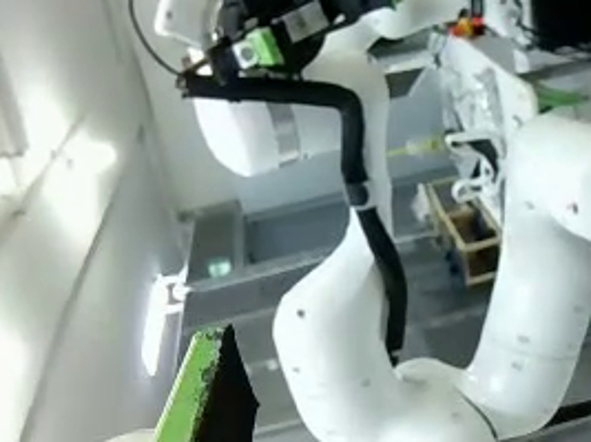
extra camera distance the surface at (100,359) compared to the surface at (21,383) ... 0.81 metres
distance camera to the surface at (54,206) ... 3.40 metres
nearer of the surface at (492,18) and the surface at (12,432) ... The surface at (492,18)
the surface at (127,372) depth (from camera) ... 3.79 metres
